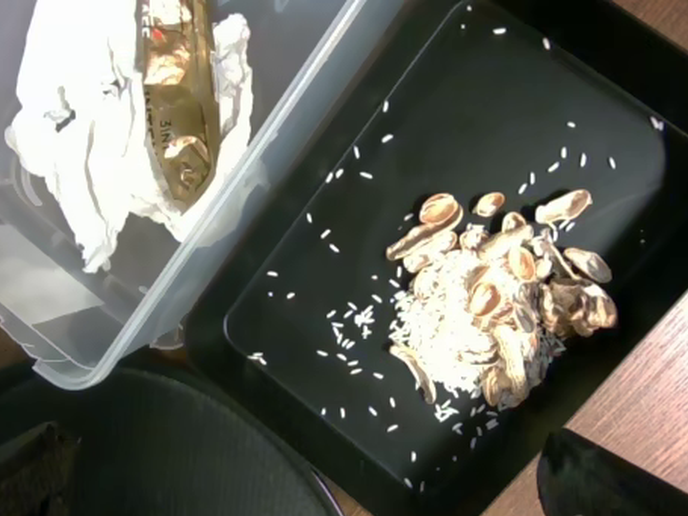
The distance separating the gold wrapper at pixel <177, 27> from the fingertips is 0.257 m.
Lining the jaws up with the white napkin at pixel <76, 138> requires a translation of 0.137 m to the left and 0.022 m up.
Along the gripper's pointing direction, the black tray at pixel <486, 96> lies ahead of the fingertips by 0.216 m.
